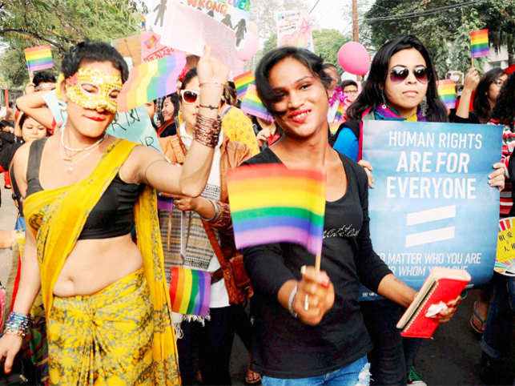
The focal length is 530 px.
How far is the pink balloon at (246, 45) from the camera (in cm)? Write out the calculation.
Opposite edges: (248, 33), (248, 60)
True size ≈ 13.8 cm
Apparent size = 60 − 33 = 27 px
Depth = focal length × true size ÷ apparent size = 530 × 13.8 ÷ 27 = 270.9 cm
